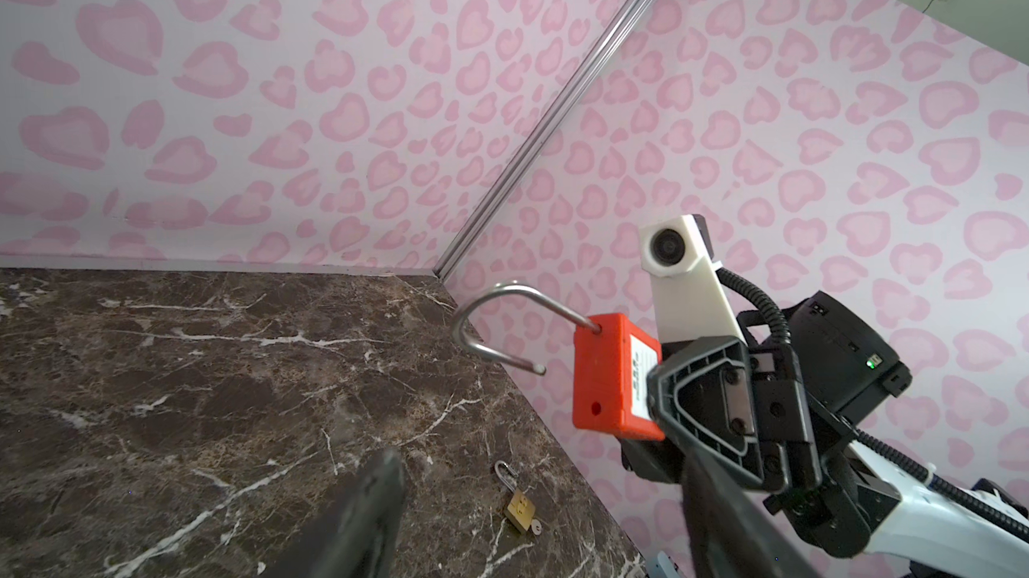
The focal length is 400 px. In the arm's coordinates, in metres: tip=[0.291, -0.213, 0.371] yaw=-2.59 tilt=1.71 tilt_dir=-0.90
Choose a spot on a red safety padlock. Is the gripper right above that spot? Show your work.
Red safety padlock: at (605, 381)
Spot straight below the gripper: below the image
Error right in the image: about 0.026 m
Error up in the image: about 0.048 m
Image right, in the arm's axes = (cos(yaw), sin(yaw)) = (cos(-2.59), sin(-2.59)) = (-0.852, -0.524)
Image up, in the arm's axes = (-sin(yaw), cos(yaw)) = (0.524, -0.852)
Move = error right * image right + error up * image up = 0.026 * (-0.852, -0.524) + 0.048 * (0.524, -0.852) = (0.003, -0.055) m
Target = tip + move = (0.291, -0.213) + (0.003, -0.055) = (0.294, -0.268) m
Length of the move = sqrt(0.003^2 + (-0.055)^2) = 0.055 m
Lined up (within 0.02 m)? 0.055 >= 0.02, so no
